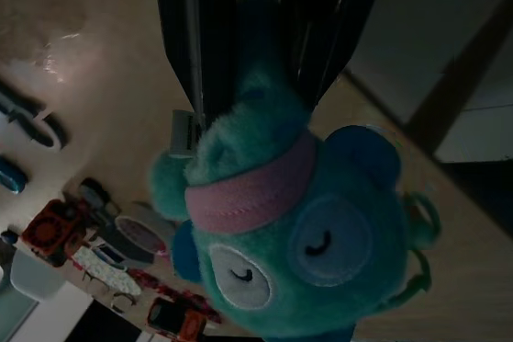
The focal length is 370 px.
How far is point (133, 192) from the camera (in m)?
0.46
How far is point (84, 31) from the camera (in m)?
0.28
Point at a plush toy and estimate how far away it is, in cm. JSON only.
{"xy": [297, 235], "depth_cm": 7.6}
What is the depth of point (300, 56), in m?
0.07
